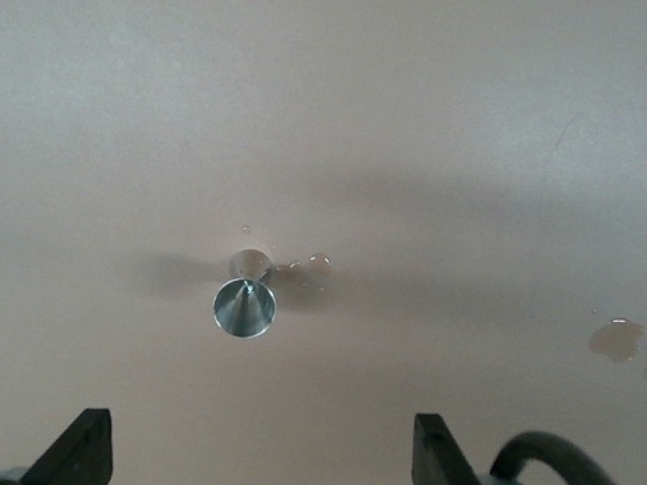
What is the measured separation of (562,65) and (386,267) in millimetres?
250

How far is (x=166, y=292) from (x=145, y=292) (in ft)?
0.068

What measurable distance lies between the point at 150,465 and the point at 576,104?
562 mm

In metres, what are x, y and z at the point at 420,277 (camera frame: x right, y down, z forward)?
(0.096, 0.035, 0.519)

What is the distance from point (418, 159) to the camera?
49.5cm

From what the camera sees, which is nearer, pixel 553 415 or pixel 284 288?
pixel 284 288

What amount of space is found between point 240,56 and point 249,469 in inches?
16.56

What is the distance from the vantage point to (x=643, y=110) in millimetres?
506

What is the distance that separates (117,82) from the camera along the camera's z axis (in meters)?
0.454

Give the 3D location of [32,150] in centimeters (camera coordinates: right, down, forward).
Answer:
(-26.9, -8.5, 45.8)

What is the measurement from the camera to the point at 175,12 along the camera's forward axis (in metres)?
0.447

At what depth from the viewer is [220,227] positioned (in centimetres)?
48.9

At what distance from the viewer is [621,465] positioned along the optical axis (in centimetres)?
58.6

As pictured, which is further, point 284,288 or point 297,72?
point 284,288

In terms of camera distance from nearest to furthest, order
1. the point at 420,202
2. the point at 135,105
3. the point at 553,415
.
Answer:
the point at 135,105 → the point at 420,202 → the point at 553,415

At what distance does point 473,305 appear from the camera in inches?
20.90

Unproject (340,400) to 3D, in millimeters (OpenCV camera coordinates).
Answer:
(17, 166, 538)

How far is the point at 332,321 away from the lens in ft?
1.705

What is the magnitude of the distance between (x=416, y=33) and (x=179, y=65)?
0.711 feet

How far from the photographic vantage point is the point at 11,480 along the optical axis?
0.109 meters

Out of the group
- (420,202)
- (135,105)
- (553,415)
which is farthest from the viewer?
(553,415)

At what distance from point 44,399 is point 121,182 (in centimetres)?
24.1
